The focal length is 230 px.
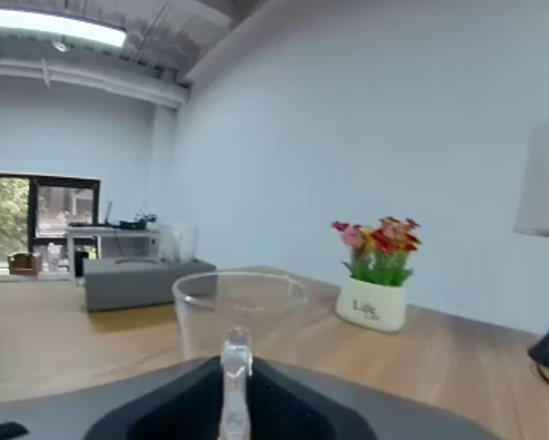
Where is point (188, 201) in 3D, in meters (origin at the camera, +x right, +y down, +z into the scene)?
(-0.900, -0.208, 2.357)

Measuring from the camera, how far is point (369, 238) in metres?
0.39

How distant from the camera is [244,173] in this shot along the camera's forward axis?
1741 millimetres

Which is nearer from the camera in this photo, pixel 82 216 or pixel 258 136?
pixel 258 136

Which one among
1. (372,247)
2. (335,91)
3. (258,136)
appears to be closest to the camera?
(372,247)

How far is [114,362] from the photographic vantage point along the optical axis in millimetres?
189

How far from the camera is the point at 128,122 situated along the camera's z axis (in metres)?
2.81

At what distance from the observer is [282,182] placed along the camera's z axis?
1469mm

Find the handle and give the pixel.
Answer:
(235, 403)

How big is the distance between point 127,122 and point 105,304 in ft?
11.27

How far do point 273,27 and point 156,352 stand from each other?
2.21 metres

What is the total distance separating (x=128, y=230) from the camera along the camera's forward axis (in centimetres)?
198.7

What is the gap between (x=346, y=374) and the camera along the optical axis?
238mm

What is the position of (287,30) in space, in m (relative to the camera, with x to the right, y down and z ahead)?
(0.143, -1.400, 1.504)

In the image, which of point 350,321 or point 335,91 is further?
point 335,91

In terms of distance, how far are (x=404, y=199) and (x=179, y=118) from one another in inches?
113.25

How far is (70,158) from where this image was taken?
7.570 feet

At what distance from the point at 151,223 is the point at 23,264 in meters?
1.86
